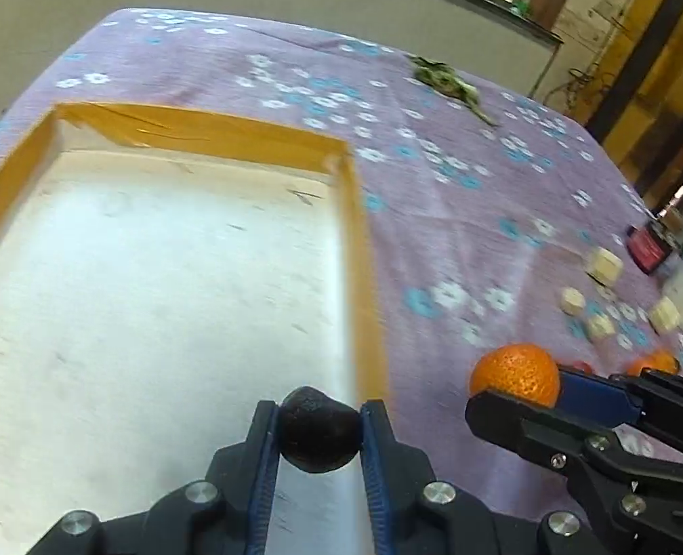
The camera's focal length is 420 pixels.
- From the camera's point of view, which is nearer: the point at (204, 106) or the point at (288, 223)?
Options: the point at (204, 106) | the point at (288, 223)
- the point at (288, 223)
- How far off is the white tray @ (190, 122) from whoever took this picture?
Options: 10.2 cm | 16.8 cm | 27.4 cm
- 27.4 cm
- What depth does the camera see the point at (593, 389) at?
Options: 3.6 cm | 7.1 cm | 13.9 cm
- 13.9 cm
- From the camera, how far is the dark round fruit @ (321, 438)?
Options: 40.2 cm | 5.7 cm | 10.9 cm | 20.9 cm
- 10.9 cm
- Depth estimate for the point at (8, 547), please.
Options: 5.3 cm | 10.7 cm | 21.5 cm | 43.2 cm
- 10.7 cm
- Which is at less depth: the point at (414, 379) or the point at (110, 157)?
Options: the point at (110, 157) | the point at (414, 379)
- the point at (414, 379)
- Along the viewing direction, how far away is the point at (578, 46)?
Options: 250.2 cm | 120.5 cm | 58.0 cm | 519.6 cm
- 120.5 cm
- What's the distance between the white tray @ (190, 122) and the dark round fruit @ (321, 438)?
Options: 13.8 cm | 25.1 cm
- 25.1 cm
